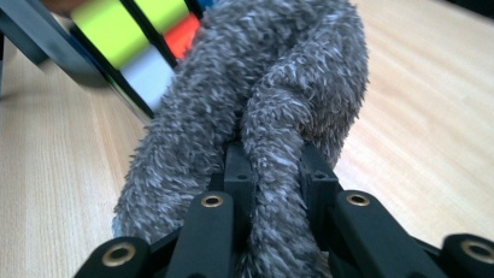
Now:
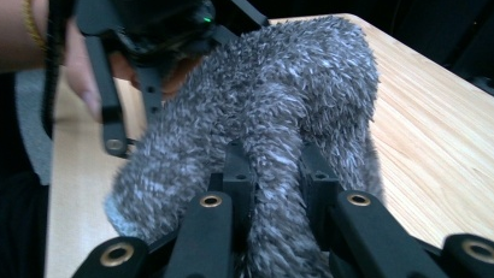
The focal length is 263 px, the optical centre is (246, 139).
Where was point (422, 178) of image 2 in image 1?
[406, 115]
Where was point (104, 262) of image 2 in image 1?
on the gripper
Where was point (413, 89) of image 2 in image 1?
[399, 24]
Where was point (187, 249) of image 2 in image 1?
on the gripper
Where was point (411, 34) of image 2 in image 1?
out of view
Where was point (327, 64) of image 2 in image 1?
moved
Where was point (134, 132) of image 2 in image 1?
[87, 102]
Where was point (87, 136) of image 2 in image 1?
[36, 111]
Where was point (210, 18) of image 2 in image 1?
out of view
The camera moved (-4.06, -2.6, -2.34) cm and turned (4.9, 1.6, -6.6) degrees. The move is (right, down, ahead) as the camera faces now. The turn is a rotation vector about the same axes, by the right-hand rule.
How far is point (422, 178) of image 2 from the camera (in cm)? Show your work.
Match in image 1: (406, 115)
Lens distortion: small
Without the rotation = (406, 115) rotated by (-4.9, -1.6, 6.6) degrees = (396, 155)
Parallax in x = 396 − 422 = -26 px
Pixels from centre = 396 − 246 = 150 px
Depth = (focal length × move right − pixels from centre × move ahead) / parallax = (263 × (-4.06) − 150 × (-2.34)) / (-26) = (-1067.78 − (-351)) / (-26) = -716.78 / (-26) = 27.6 cm
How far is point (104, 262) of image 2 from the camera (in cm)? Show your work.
Match in image 1: it moves with the camera, so can't triangulate
Depth ≈ 5.3 cm
